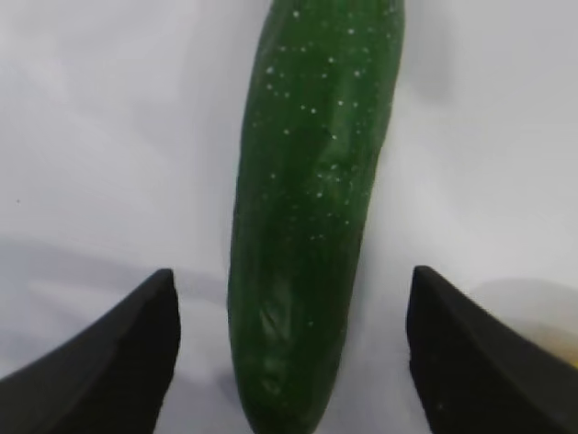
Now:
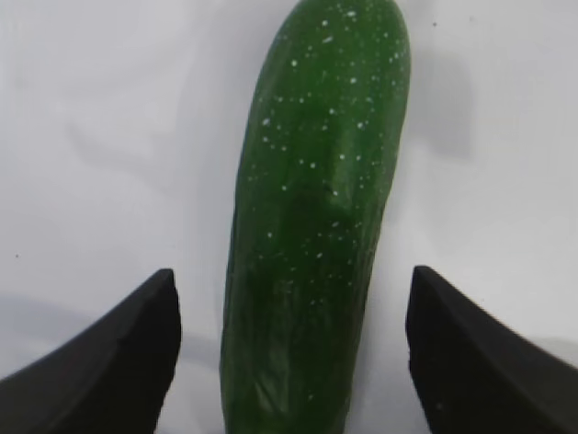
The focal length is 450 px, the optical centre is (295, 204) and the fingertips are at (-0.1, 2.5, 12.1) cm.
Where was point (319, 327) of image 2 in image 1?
[317, 262]
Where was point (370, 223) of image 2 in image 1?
[366, 168]
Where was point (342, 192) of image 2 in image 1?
[340, 136]
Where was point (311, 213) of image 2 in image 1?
[312, 156]
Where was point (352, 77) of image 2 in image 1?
[350, 28]
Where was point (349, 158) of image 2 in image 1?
[347, 105]
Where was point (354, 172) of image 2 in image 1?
[351, 118]
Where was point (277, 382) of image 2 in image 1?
[281, 310]
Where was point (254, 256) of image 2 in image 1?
[258, 197]
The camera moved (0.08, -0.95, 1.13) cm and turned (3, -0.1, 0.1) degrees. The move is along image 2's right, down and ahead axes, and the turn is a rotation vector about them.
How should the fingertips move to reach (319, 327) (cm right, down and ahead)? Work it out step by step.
Same point in image 1: (317, 262)
Lens distortion: small
Without the rotation = (317, 262) rotated by (-3, 0.1, -0.1) degrees = (318, 286)
Parallax in y = 286 - 327 = -41 px
Pixels from centre = 286 - 204 = 82 px
Depth = (focal length × move down - pixels from centre × move ahead) / parallax = (450 × (-0.95) - 82 × 1.13) / (-41) = (-427.5 - 92.66) / (-41) = -520.16 / (-41) = 12.7 cm
Right of the camera = (x - centre x) × depth / focal length = (319 - 295) × 12.7 / 450 = 0.7 cm
Down from the camera = (y - centre y) × depth / focal length = (327 - 204) × 12.7 / 450 = 3.5 cm
Offset = (right, down, depth) - fingertips = (0.7, 3.5, 12.7) - (-0.1, 2.5, 12.1) = (0.8, 1.0, 0.6) cm
Between the fingers? maybe
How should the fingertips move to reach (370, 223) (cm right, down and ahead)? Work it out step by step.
Same point in image 1: (366, 168)
Lens distortion: small
Without the rotation = (366, 168) rotated by (-3, 0.1, -0.1) degrees = (367, 192)
Parallax in y = 192 - 223 = -31 px
Pixels from centre = 192 - 204 = -12 px
Depth = (focal length × move down - pixels from centre × move ahead) / parallax = (450 × (-0.95) - (-12) × 1.13) / (-31) = (-427.5 - (-13.56)) / (-31) = -413.94 / (-31) = 13.4 cm
Right of the camera = (x - centre x) × depth / focal length = (370 - 295) × 13.4 / 450 = 2.2 cm
Down from the camera = (y - centre y) × depth / focal length = (223 - 204) × 13.4 / 450 = 0.6 cm
Offset = (right, down, depth) - fingertips = (2.2, 0.6, 13.4) - (-0.1, 2.5, 12.1) = (2.3, -1.9, 1.3) cm
Between the fingers? no
